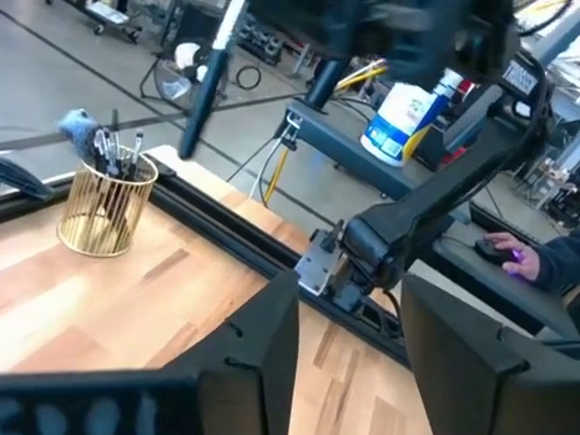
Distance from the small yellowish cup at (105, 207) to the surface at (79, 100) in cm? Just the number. 248
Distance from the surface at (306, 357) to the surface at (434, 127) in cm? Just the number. 56
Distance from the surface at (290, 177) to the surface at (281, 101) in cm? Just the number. 170
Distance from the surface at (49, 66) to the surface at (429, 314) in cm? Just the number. 325
